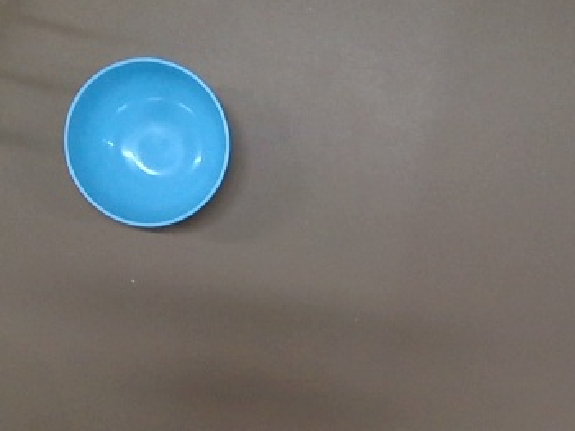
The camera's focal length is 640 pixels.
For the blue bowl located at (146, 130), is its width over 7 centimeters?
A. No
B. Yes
B. Yes
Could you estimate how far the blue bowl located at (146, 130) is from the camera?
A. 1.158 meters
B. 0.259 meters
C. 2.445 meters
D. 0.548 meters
D. 0.548 meters
